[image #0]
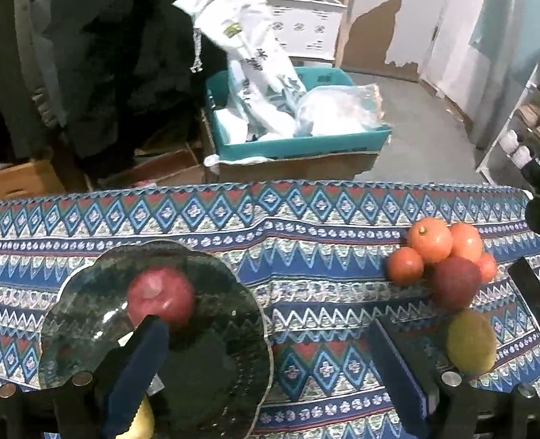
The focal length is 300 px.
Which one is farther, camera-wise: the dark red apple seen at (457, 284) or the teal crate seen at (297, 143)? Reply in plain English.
My answer is the teal crate.
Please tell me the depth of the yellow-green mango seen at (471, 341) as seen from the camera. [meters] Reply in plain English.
I'd estimate 0.248m.
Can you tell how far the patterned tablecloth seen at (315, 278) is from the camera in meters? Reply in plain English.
Roughly 0.318m.
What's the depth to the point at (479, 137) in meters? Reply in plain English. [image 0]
Looks like 1.223m.
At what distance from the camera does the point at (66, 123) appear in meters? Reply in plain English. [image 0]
It's roughly 0.443m from the lens.
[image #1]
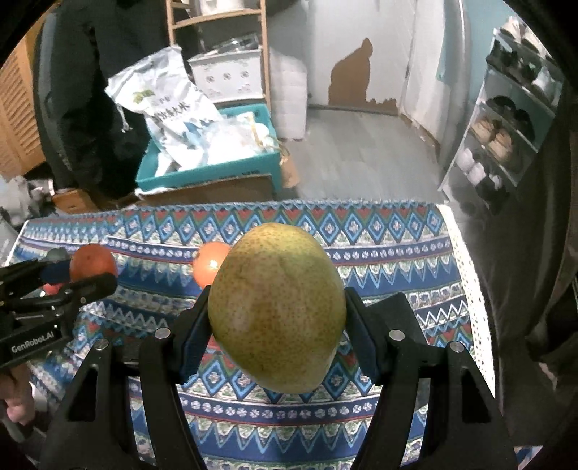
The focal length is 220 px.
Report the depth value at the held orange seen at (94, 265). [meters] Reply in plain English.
0.127m or so.
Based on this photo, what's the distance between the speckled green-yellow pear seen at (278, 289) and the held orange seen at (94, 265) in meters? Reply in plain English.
Approximately 0.149m.
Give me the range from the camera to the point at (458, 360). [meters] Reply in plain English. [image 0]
Roughly 0.254m.
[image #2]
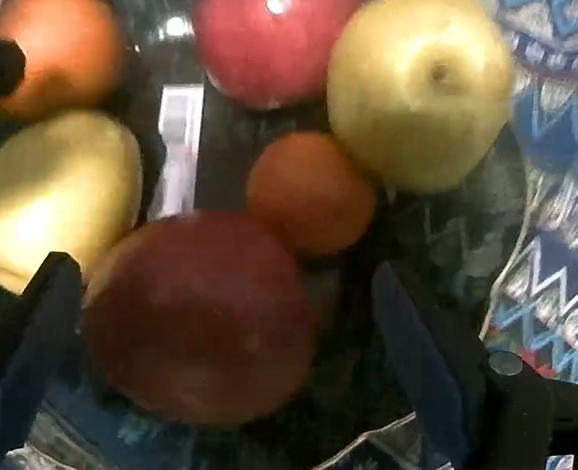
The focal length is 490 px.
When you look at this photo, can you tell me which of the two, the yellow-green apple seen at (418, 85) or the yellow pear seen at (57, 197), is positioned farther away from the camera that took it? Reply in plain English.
The yellow pear.
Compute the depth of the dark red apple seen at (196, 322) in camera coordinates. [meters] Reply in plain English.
0.131m or so.
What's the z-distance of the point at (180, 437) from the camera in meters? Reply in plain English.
0.177m or so.
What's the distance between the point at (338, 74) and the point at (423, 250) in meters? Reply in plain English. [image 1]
I get 1.426m.
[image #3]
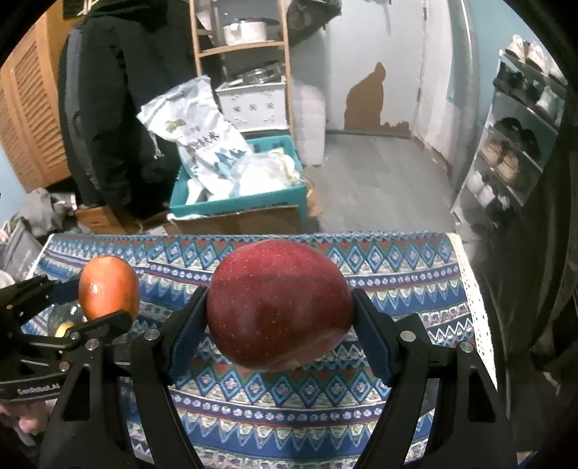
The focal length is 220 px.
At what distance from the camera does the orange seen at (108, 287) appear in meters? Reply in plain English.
Around 0.119m.
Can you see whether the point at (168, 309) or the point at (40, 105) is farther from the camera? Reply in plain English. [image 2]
Farther: the point at (40, 105)
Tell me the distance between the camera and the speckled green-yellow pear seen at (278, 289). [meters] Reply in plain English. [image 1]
Maybe 0.082m.
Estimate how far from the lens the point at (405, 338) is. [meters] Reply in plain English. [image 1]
Roughly 0.068m from the viewpoint.
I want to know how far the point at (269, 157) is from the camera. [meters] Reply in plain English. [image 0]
Looks like 0.523m.
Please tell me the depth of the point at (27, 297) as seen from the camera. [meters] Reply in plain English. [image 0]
Somewhere near 0.283m.
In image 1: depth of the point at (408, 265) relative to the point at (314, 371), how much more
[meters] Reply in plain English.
Estimated 0.201m.
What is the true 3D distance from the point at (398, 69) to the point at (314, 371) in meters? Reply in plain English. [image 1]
Best guess: 1.783m.
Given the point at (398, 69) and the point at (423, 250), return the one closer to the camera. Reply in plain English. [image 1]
The point at (423, 250) is nearer.
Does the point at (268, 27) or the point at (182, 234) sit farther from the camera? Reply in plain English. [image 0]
Probably the point at (268, 27).
